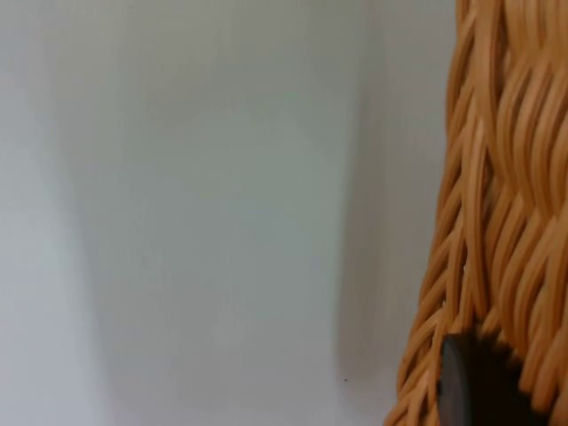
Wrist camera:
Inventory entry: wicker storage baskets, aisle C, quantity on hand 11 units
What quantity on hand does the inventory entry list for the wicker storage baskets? 11 units
Camera-to-weave located at (496, 223) range? Report lengths in cm. Maybe 12.5cm.
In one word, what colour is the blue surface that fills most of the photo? Grey
Compute the depth of the spot at (255, 113) in camera coordinates. Report lengths in cm. 20.8cm or so.
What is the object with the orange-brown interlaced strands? It appears to be a wicker basket or a similar woven item.
Give me the range from the camera to the spot at (184, 27). Report lengths in cm. Around 18.6cm.
Given 30cm, is the spot at (248, 162) nearer the camera than that? Answer yes or no. Yes.
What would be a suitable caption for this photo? A close-up of woven wicker beside a plain, pale surface.
